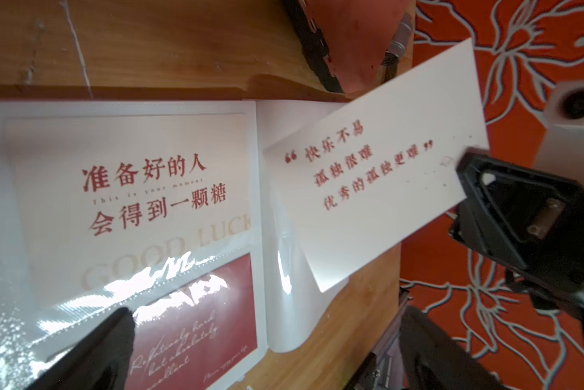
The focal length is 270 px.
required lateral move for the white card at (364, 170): right
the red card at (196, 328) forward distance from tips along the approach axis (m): 0.072
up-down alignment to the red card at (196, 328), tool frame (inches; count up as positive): -4.4
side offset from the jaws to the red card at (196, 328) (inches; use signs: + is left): 2.1
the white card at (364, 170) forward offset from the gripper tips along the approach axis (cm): 9.1
